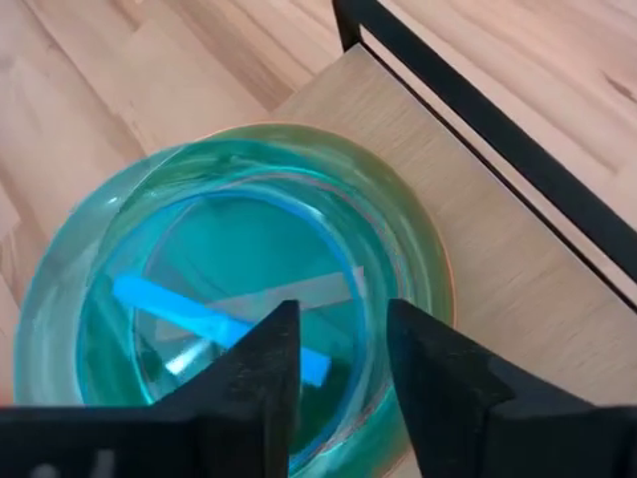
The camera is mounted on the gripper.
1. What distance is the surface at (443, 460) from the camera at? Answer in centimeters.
Looks like 7.5 centimeters.
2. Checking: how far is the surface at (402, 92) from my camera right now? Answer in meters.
Approximately 0.193 meters.
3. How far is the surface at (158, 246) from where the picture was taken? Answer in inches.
It's roughly 7.5 inches from the lens.
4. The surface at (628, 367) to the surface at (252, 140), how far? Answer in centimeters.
Close to 16.9 centimeters.
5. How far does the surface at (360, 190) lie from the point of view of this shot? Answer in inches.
Somewhere near 6.9 inches.
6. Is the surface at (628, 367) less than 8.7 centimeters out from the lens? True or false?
false
